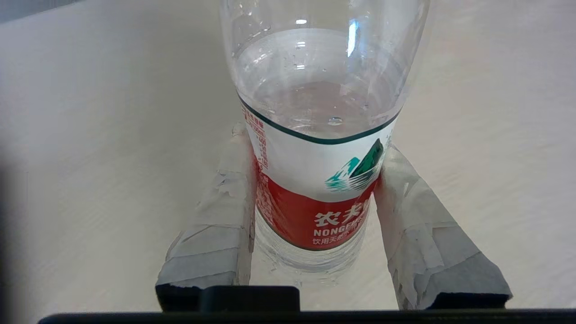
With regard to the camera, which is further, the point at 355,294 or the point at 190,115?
the point at 190,115

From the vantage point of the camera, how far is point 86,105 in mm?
302

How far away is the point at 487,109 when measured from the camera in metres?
0.301

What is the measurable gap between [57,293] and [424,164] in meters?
0.304

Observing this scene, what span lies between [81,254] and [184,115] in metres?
0.148

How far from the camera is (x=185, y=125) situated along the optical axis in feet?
0.942

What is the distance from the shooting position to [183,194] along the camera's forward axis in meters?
0.246

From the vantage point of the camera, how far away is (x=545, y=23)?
384 millimetres

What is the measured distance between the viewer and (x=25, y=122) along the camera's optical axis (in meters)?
0.289

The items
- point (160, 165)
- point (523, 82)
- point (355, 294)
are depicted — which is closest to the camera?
point (355, 294)

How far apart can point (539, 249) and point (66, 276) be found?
354 mm

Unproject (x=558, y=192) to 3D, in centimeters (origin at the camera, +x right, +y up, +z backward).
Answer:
(23.0, -2.4, -24.9)

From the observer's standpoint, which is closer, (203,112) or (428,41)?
(203,112)

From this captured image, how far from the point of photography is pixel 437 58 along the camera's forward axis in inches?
13.57

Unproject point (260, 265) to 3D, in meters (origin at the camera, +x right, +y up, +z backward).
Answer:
(-0.021, -0.072, -0.208)

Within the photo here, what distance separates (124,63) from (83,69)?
4.5cm

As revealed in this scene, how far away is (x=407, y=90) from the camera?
296 mm
